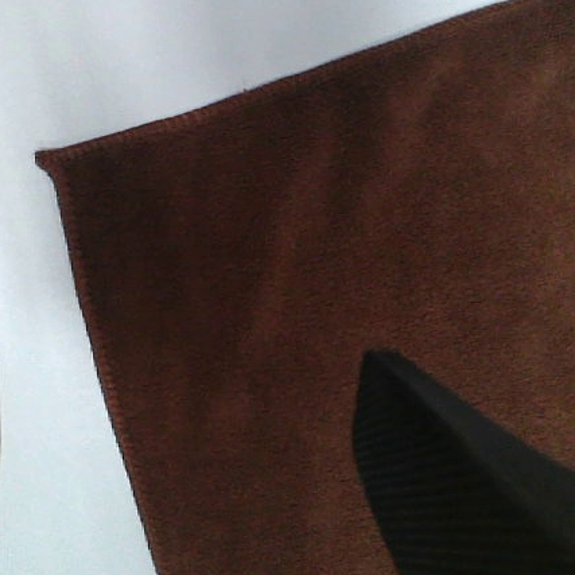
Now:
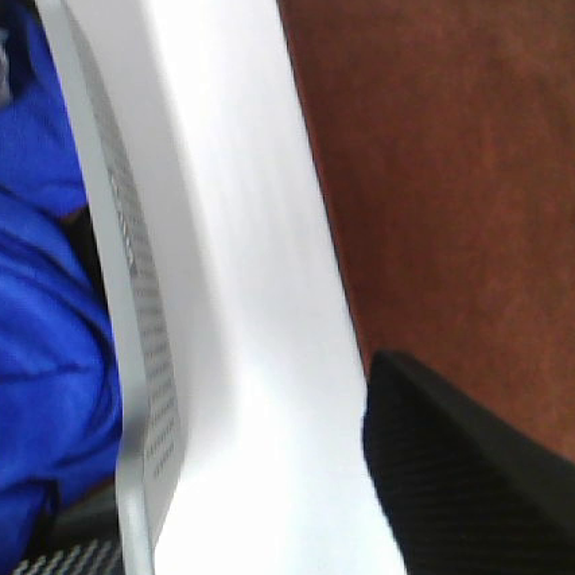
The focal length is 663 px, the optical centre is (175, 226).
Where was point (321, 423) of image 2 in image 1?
out of view
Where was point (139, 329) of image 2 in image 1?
out of view
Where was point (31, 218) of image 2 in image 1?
out of view
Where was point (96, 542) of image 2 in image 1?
out of view
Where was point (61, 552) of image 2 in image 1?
out of view
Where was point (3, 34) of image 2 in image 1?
out of view
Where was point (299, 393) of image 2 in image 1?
out of view
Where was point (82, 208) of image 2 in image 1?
out of view
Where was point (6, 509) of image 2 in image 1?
out of view
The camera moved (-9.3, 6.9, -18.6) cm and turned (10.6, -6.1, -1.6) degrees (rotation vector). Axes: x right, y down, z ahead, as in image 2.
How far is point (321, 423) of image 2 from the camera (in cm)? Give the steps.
In image 1: out of view, so can't triangulate
Depth ≈ 39.4 cm
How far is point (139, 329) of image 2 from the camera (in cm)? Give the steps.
In image 1: out of view, so can't triangulate
Depth ≈ 25.4 cm
